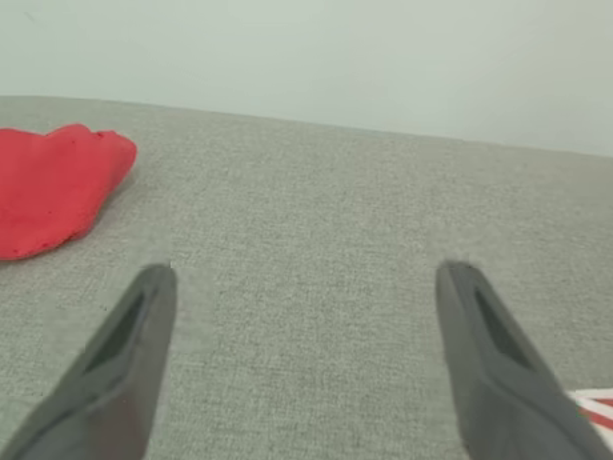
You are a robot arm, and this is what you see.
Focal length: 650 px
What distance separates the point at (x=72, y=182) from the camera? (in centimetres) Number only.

30.8

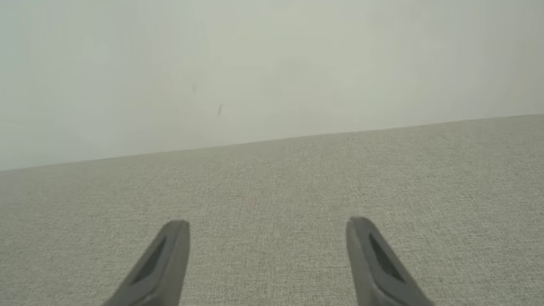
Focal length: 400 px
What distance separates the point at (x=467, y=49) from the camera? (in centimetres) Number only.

58.4

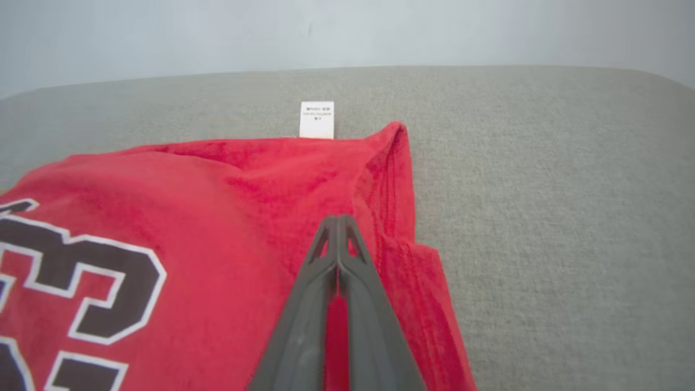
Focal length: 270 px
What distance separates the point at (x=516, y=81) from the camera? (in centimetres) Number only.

27.0

